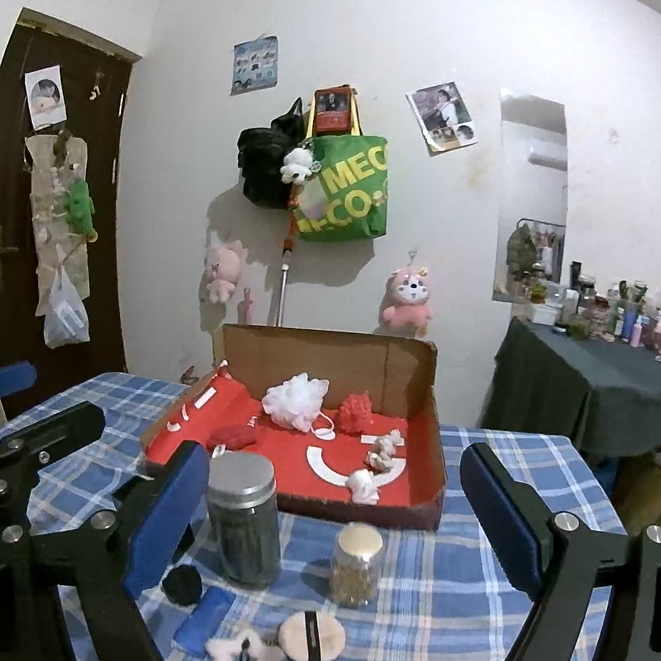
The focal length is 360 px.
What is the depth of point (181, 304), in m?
1.570
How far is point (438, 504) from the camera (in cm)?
32.9
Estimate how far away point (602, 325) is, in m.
1.046
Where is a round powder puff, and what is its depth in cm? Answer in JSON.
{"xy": [311, 637], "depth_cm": 21.7}
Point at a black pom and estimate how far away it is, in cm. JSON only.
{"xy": [183, 583], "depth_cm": 23.7}
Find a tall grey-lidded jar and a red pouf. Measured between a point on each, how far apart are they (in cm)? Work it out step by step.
Tall grey-lidded jar: at (243, 524), depth ≈ 24.2 cm
Red pouf: at (356, 411), depth ≈ 51.9 cm
Offset across the image ≈ 11.1 cm
Depth offset = 51.9 − 24.2 = 27.7 cm
Distance = √(offset across the image² + depth offset²) = √(11.1² + 27.7²) = 29.8 cm
